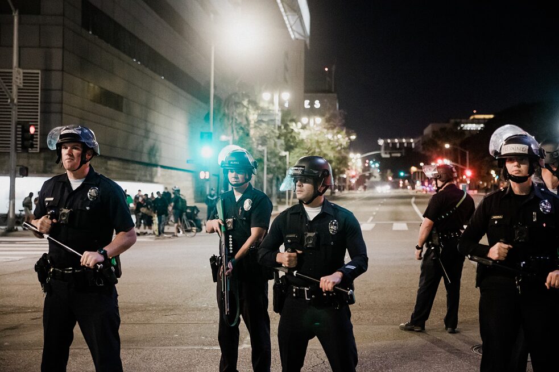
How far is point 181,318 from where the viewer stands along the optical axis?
746cm

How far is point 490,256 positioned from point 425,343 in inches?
100

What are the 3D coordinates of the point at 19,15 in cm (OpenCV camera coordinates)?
(-1273, -839, 2728)

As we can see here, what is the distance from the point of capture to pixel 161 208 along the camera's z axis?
2120 cm

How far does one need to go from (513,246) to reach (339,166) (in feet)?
210

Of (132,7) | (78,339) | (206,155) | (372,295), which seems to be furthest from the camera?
(132,7)

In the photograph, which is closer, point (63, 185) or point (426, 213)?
point (63, 185)

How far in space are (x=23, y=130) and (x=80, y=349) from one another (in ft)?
62.2

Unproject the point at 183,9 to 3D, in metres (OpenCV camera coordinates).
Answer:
(-7.71, -14.23, 44.94)

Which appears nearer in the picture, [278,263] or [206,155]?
[278,263]

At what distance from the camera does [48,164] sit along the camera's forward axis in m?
27.4

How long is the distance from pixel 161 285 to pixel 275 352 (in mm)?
4667

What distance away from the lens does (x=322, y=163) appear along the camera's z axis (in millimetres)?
4121

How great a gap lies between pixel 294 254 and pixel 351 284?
18.3 inches

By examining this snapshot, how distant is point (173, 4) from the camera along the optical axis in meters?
42.2

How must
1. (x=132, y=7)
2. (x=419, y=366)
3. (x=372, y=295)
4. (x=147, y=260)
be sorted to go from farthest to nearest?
(x=132, y=7), (x=147, y=260), (x=372, y=295), (x=419, y=366)

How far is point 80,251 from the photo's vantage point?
400cm

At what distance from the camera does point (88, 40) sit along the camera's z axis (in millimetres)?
29453

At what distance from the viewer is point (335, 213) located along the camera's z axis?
13.2 ft

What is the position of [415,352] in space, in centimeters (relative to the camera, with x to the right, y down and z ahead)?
(140, 172, 575)

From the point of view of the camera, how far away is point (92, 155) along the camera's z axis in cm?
439

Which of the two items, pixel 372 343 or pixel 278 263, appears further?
pixel 372 343

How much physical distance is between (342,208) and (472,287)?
6509 millimetres
